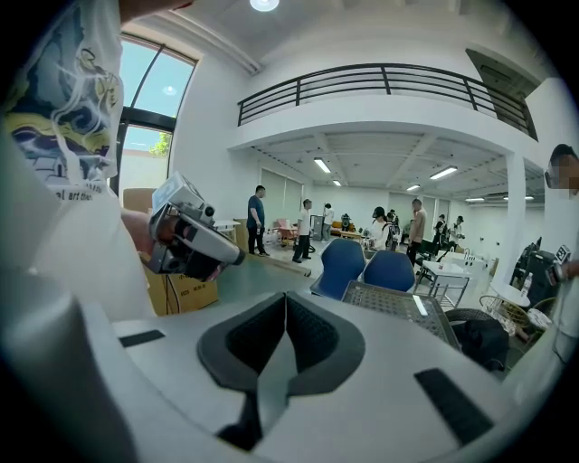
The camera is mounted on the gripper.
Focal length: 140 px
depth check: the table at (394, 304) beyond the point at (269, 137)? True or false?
False.
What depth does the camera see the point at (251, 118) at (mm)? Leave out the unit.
2453
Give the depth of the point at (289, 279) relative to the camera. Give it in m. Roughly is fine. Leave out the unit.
2.12
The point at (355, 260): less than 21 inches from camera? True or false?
False.
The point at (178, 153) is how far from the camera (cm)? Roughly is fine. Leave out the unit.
182
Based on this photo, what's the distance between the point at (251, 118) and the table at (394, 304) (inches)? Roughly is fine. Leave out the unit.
144
